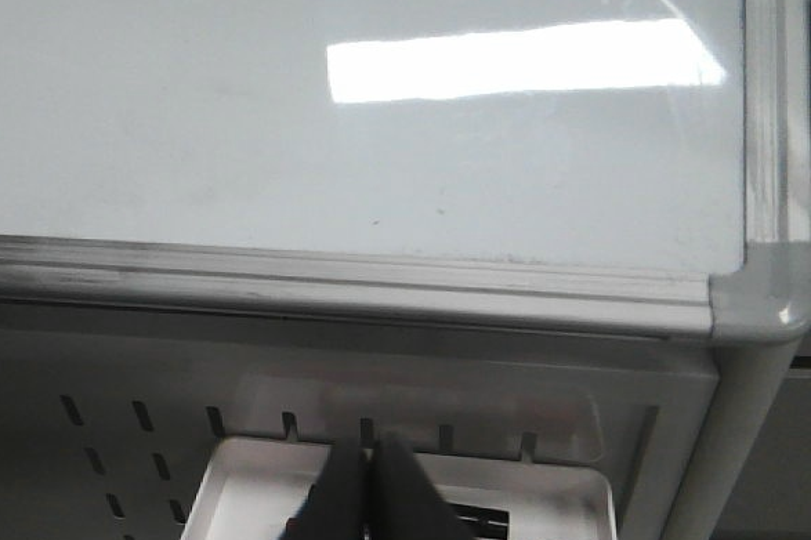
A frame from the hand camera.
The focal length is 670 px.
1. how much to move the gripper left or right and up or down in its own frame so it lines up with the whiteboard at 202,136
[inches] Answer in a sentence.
It's 2.4 inches left and 1.6 inches up.
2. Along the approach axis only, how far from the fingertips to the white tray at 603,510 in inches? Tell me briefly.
6.7 inches along the approach axis.
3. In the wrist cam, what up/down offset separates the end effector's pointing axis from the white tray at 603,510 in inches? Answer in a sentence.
Moving 5.4 inches down aligns it.
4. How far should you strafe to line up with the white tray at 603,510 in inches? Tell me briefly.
Around 4.4 inches right.
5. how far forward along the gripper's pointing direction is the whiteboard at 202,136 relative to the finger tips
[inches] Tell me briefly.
About 6.0 inches.
